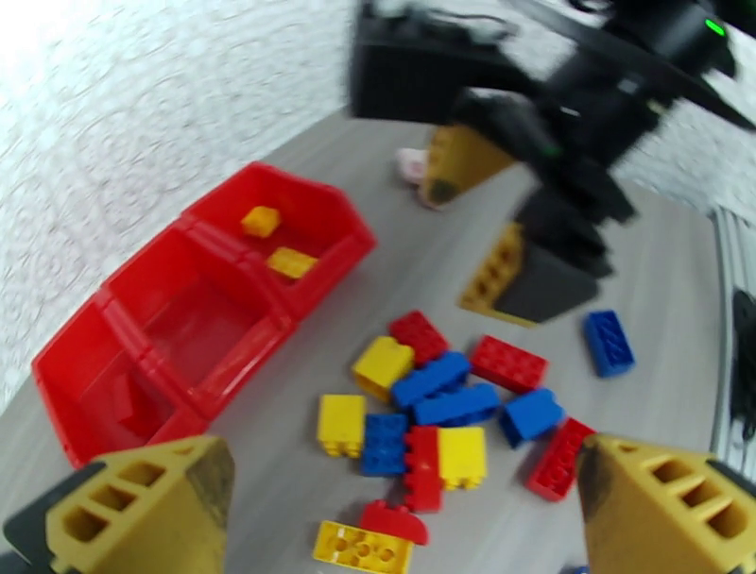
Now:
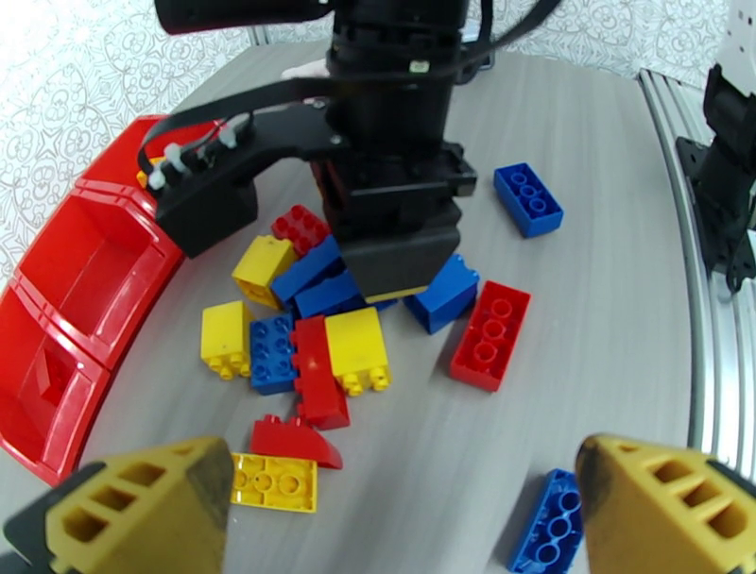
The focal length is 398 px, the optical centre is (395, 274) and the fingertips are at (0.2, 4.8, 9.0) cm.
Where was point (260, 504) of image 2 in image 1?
[354, 565]
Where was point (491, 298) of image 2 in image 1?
[568, 431]
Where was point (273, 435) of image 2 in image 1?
[380, 517]
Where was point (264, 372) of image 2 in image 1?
[377, 463]
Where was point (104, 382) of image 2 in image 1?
[200, 430]
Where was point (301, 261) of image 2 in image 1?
[422, 372]
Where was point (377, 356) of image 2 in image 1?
[478, 469]
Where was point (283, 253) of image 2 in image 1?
[405, 359]
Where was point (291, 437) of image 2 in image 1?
[395, 520]
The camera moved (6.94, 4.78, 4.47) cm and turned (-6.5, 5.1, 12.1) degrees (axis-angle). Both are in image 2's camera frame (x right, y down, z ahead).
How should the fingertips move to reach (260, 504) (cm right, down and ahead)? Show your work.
Same point in image 1: (354, 565)
Lens distortion: too large to triangulate
Depth ≈ 18.6 cm
Right of the camera ≈ -7.8 cm
Down from the camera ≈ 13.1 cm
From the fingertips = (right, down, depth) − fingertips = (-7.8, 13.1, 18.6) − (0.2, 4.8, 9.0) = (-8.0, 8.3, 9.6) cm
Would the fingertips close on that exact spot? no
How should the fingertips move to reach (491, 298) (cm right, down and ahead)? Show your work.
Same point in image 1: (568, 431)
Lens distortion: too large to triangulate
Depth ≈ 25.0 cm
Right of the camera ≈ 6.2 cm
Down from the camera ≈ 1.5 cm
From the fingertips = (right, down, depth) − fingertips = (6.2, 1.5, 25.0) − (0.2, 4.8, 9.0) = (6.0, -3.3, 16.0) cm
Would the fingertips close on that exact spot? no
